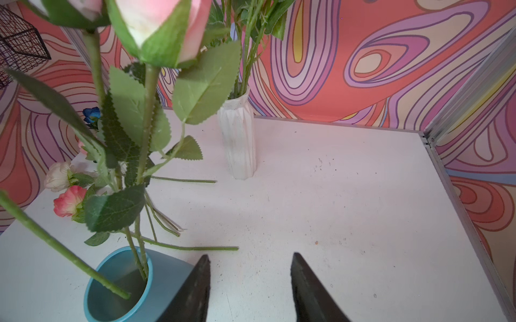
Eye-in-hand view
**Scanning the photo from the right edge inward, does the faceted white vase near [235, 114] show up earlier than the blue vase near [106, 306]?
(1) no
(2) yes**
2

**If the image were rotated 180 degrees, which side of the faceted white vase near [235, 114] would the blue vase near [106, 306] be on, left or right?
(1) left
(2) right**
2

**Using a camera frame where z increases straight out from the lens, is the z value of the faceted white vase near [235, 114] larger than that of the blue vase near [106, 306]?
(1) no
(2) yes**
2

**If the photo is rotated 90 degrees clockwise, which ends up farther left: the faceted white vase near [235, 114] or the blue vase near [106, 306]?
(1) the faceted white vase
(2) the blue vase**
2

